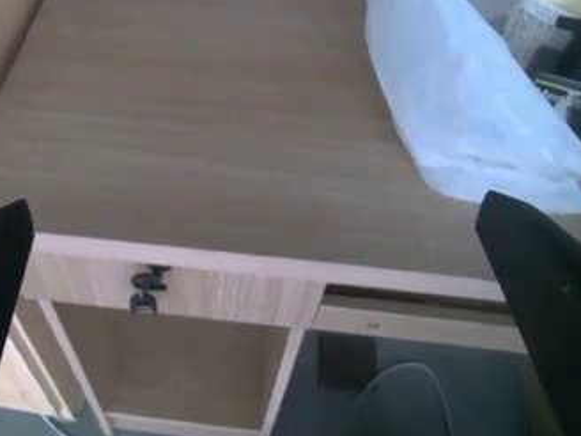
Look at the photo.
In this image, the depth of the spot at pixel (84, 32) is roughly 23.2 inches.
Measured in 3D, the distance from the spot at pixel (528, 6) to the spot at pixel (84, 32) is 15.9 inches.
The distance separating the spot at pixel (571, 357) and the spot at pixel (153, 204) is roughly 15.7 inches.
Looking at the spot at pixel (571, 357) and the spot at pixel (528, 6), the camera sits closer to the spot at pixel (571, 357).
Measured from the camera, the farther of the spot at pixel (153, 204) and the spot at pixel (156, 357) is the spot at pixel (156, 357).
